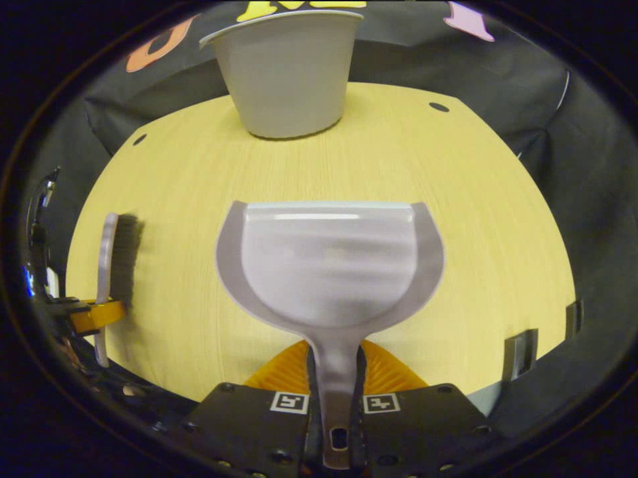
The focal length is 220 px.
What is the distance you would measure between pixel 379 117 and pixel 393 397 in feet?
1.311

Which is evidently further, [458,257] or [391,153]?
[391,153]

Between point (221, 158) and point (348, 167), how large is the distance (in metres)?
0.179

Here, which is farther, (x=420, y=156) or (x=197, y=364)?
(x=420, y=156)

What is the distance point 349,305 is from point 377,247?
65 mm

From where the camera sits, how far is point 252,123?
25.2cm

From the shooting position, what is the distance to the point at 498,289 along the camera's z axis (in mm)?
164

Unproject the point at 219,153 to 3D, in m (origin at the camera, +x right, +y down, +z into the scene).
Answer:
(-0.150, -0.144, 0.267)

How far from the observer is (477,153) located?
265mm

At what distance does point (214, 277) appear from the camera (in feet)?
0.621

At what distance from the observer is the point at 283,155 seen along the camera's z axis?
0.255m

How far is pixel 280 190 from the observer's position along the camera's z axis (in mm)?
228

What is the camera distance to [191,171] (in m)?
0.253

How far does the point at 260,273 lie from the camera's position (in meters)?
0.182

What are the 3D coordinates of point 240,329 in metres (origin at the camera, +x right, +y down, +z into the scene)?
(-0.072, 0.091, 0.165)

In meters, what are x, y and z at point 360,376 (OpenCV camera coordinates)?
(0.020, 0.083, 0.089)

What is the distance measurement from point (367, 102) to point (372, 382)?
1.513ft

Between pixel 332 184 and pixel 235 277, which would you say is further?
pixel 332 184

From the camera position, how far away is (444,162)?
0.811 ft

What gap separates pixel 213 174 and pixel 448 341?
1.126 feet

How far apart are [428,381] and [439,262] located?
0.413ft
